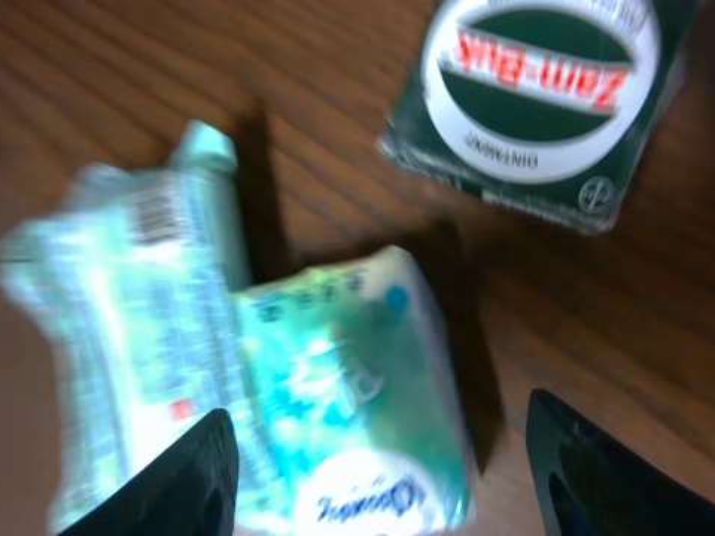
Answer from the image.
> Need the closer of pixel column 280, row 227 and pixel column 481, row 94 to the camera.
Pixel column 481, row 94.
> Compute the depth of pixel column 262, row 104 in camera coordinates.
6.4 in.
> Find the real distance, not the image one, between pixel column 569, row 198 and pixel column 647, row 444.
3.0 in.
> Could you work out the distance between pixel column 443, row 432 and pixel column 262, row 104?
4.7 in.
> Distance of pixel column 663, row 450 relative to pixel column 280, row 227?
5.2 in.
